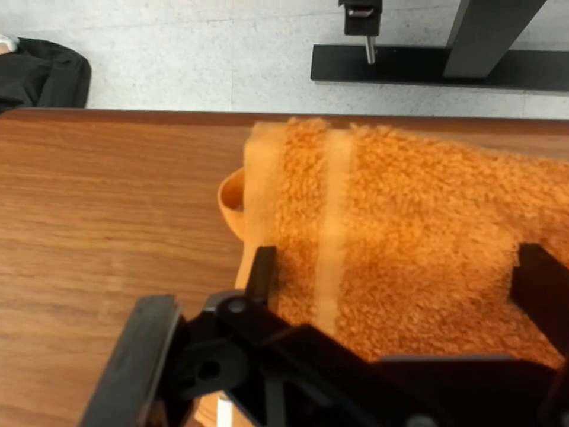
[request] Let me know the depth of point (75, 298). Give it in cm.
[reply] I'd estimate 23.8 centimeters.
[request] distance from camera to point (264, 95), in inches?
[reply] Approximately 38.1 inches.
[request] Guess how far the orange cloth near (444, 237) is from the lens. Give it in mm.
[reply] Maybe 157 millimeters.
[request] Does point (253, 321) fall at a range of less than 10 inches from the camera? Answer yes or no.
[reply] Yes
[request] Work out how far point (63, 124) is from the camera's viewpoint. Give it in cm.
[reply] The depth is 23.4 centimeters.
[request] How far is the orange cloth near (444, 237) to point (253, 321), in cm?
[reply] Somewhere around 8.4 centimeters.
